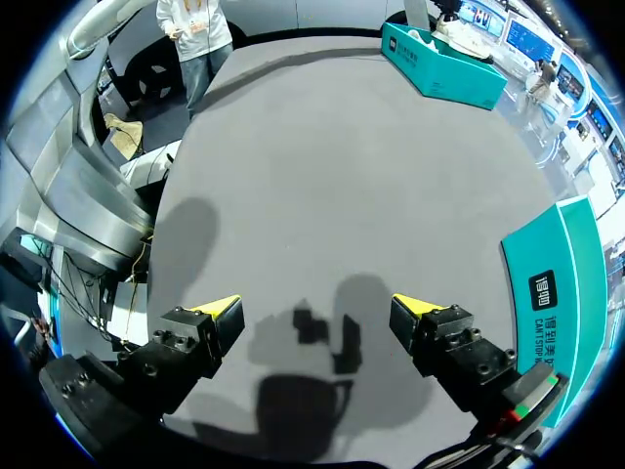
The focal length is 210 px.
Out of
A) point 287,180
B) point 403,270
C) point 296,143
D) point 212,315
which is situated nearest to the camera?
point 212,315

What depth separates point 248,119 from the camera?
1.288 ft

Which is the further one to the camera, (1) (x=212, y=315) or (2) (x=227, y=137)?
(2) (x=227, y=137)

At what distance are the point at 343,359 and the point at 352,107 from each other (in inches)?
17.81

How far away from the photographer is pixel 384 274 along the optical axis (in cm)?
25.1

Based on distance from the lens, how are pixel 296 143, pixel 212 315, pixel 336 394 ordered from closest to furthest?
pixel 212 315 < pixel 336 394 < pixel 296 143

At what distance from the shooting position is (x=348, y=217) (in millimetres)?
287

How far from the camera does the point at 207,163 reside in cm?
34.6

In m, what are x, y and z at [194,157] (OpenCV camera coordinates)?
(-0.252, -0.138, 0.358)

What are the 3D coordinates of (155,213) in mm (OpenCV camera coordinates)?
(-589, -41, 588)

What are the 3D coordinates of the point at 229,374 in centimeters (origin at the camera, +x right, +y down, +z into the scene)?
(-11.6, 19.7, 20.2)

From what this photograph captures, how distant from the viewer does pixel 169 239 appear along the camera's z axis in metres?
0.286

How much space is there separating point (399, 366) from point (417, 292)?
3.99 inches

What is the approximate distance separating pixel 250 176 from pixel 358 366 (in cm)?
32.3

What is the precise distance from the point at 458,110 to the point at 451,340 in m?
0.593

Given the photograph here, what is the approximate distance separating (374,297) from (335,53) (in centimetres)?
76.9

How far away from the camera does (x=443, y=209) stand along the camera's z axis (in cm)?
28.4

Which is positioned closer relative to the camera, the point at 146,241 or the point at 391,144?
the point at 391,144

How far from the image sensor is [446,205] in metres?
0.287

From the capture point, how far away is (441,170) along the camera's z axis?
315mm

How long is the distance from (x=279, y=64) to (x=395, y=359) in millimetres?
784

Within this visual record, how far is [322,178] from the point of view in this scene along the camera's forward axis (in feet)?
1.035

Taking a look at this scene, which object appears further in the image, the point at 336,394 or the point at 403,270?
the point at 403,270
